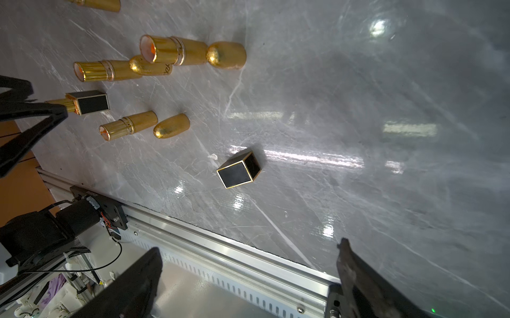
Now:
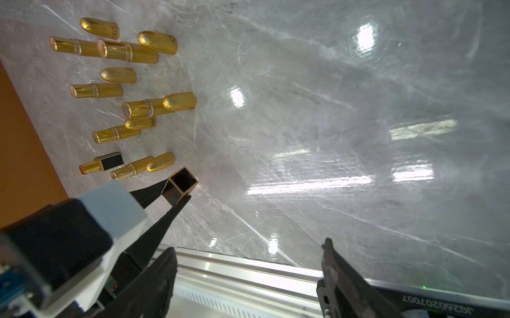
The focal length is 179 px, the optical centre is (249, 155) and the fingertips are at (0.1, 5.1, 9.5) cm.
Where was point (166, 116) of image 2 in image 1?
[191, 67]
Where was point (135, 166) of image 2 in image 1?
[133, 122]
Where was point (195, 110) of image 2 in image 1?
[240, 72]
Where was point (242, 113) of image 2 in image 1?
[313, 98]
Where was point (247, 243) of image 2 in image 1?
[262, 236]
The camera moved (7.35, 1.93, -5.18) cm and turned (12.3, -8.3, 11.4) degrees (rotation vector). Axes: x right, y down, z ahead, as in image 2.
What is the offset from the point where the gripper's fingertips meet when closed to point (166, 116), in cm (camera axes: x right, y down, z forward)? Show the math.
Same point in image 1: (191, 67)
Lens distortion: small
Corrected for the turn = (191, 67) rotated by (-12.3, 8.3, -11.4) degrees = (211, 122)
Parallax in x = 211 − 166 = 45 px
Pixels from centre = 211 − 249 = -38 px
Depth = (focal length × move right − pixels from centre × move ahead) ÷ parallax = (179 × 7.35 − (-38) × (-5.18)) ÷ 45 = (1315.65 − 196.84) ÷ 45 = 1118.81 ÷ 45 = 24.9 cm
Right of the camera ≈ -11.5 cm
Down from the camera ≈ -5.1 cm
From the fingertips = (right, down, depth) − fingertips = (-11.5, -5.1, 24.9) − (0.1, 5.1, 9.5) = (-11.6, -10.2, 15.4) cm
Would closing now pinch that exact spot? no
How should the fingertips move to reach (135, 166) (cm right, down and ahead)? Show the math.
Same point in image 1: (133, 122)
Lens distortion: small
Corrected for the turn = (133, 122) rotated by (-12.3, 8.3, -11.4) degrees = (167, 181)
Parallax in x = 167 − 135 = 32 px
Pixels from centre = 167 − 249 = -82 px
Depth = (focal length × move right − pixels from centre × move ahead) ÷ parallax = (179 × 7.35 − (-82) × (-5.18)) ÷ 32 = (1315.65 − 424.76) ÷ 32 = 890.89 ÷ 32 = 27.8 cm
Right of the camera = (x − centre x) × depth ÷ focal length = (135 − 249) × 27.8 ÷ 179 = -17.7 cm
Down from the camera = (y − centre y) × depth ÷ focal length = (166 − 155) × 27.8 ÷ 179 = 1.7 cm
From the fingertips = (right, down, depth) − fingertips = (-17.7, 1.7, 27.8) − (0.1, 5.1, 9.5) = (-17.8, -3.4, 18.3) cm
Would closing now pinch that exact spot? no
